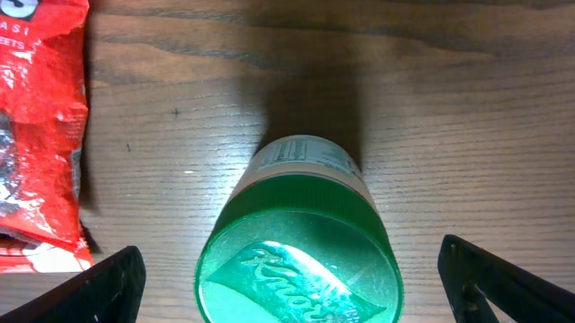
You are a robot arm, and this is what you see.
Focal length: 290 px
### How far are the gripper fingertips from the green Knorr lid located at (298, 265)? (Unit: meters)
0.009 m

